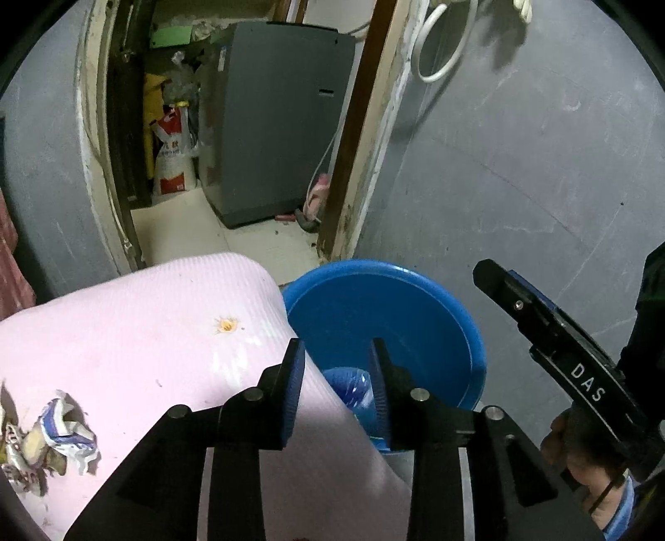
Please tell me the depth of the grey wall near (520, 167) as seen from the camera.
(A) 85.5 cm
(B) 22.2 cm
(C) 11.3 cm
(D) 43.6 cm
D
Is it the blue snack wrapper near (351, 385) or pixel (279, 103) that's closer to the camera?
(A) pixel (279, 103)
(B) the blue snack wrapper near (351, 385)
B
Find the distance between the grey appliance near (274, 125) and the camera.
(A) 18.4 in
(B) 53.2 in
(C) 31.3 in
C
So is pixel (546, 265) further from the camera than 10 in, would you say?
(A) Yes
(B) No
A
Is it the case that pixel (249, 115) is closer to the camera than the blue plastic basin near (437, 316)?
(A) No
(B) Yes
A
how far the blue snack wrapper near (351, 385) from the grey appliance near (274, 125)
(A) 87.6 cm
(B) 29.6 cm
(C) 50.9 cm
A
